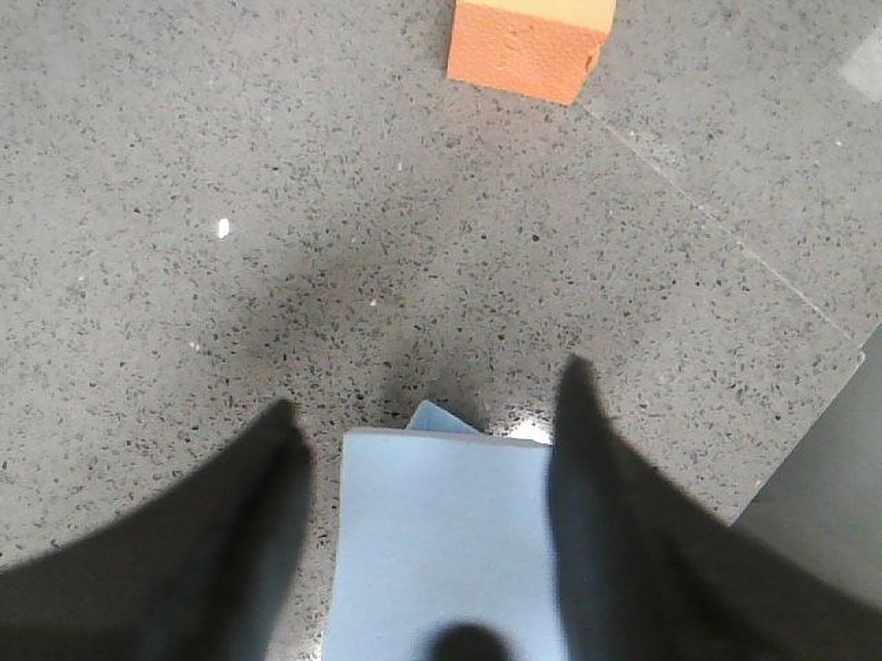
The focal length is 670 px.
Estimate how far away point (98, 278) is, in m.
0.29
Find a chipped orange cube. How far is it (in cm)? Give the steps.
Location: (525, 47)
Edge pixels: (449, 52), (598, 52)
Size in pixels = 598 - 449 = 149 px
Real size ≈ 6.2 cm
Distance = focal length * real size / size in pixels = 670 * 6.2 / 149 = 27.9 cm
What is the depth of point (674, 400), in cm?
29.2
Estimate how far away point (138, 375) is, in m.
0.28
